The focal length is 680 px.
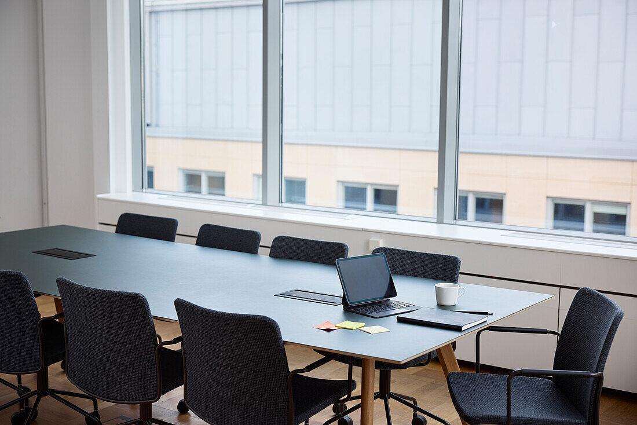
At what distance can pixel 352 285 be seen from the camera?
306cm

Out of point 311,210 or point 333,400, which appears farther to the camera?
point 311,210

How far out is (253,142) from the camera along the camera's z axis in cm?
651

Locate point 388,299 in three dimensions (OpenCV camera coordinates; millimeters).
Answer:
(333, 412, 3215)

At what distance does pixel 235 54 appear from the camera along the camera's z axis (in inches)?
258

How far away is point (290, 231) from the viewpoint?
5520 millimetres

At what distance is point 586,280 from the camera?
14.0 ft

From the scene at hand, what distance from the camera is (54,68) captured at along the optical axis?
23.3 ft

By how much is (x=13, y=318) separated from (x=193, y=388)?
1.11 m

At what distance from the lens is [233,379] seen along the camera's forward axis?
2633 millimetres

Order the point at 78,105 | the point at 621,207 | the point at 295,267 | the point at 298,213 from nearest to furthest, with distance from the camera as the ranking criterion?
1. the point at 295,267
2. the point at 621,207
3. the point at 298,213
4. the point at 78,105

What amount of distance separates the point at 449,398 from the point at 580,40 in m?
2.61

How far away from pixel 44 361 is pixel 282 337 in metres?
1.44

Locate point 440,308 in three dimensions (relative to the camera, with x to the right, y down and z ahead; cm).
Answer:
(55, 44, 308)

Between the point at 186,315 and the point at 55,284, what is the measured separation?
1.15 m

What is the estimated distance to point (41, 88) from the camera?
727 cm

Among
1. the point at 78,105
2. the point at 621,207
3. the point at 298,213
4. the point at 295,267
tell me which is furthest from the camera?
the point at 78,105

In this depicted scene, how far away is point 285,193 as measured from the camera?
639 cm

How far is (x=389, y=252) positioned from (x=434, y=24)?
7.45ft

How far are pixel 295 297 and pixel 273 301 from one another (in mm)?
119

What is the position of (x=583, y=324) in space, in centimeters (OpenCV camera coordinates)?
(116, 49, 298)

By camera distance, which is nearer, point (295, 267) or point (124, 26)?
point (295, 267)

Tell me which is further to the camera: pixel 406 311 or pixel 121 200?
pixel 121 200
